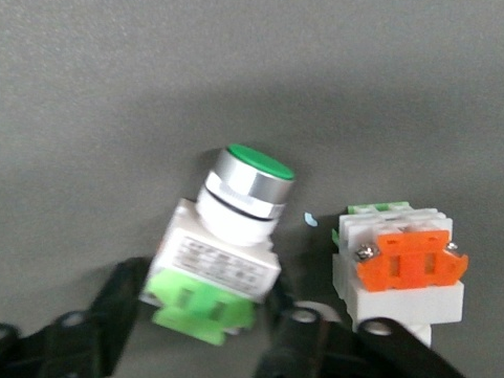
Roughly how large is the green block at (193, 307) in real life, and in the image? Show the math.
Actual size ≈ 3.5 cm
Edge pixels: (146, 289), (243, 327)
Size in the image = √((243 − 146)² + (327 − 289)²) = 104 px
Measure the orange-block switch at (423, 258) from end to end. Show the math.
Actual size ≈ 3.6 cm
Edge pixels: (358, 264), (466, 255)
Size in the image = √((466 − 358)² + (264 − 255)²) = 108 px
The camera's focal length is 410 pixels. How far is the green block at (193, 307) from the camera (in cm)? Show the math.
Depth = focal length × actual size ÷ size in the image = 410 × 3.5 ÷ 104 = 13.8 cm
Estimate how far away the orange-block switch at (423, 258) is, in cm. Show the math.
Depth = focal length × actual size ÷ size in the image = 410 × 3.6 ÷ 108 = 13.7 cm
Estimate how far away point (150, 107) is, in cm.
14.6
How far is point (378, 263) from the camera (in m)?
0.133
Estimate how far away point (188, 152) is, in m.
0.150
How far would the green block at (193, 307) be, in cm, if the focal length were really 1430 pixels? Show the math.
Depth = focal length × actual size ÷ size in the image = 1430 × 3.5 ÷ 104 = 48.1 cm
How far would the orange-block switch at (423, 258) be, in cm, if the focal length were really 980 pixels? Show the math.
Depth = focal length × actual size ÷ size in the image = 980 × 3.6 ÷ 108 = 32.7 cm
